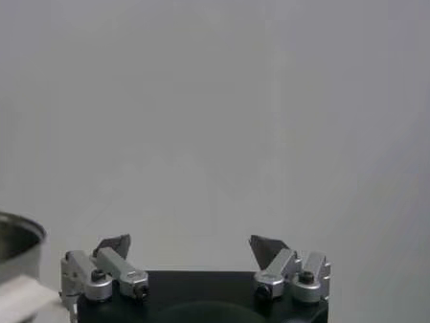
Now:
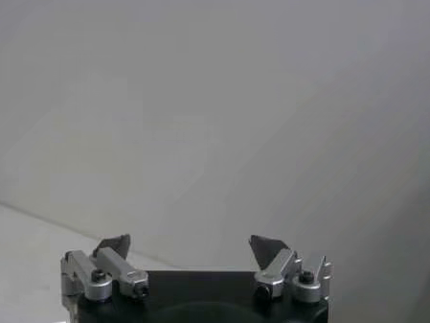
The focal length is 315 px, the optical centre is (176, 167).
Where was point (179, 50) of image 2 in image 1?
[235, 130]
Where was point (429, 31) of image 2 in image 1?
out of view
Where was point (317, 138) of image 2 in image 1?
[411, 200]
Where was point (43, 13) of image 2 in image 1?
[96, 118]
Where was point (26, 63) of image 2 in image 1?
[87, 167]
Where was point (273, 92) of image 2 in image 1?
[347, 157]
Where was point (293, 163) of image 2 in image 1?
[388, 231]
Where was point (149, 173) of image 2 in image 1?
[226, 261]
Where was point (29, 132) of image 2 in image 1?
[98, 234]
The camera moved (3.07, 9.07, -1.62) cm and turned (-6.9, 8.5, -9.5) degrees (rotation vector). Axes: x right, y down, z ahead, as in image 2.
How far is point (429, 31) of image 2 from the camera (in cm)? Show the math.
Match in image 1: out of view, so can't triangulate
Depth by eye: about 48.6 cm
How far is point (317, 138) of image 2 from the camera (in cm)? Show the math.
Match in image 1: (411, 200)
Lens distortion: small
With the camera's turn undone = (411, 200) rotated by (6.9, -8.5, 9.5) degrees = (339, 192)
Shift in y = 192 - 138 = 54 px
Pixels from centre = 192 - 167 = 25 px
Depth = (focal length * move down - pixels from centre * move ahead) / shift = (315 * 9.07 - 25 * (-1.62)) / 54 = (2857.05 - (-40.5)) / 54 = 2897.55 / 54 = 53.7 cm
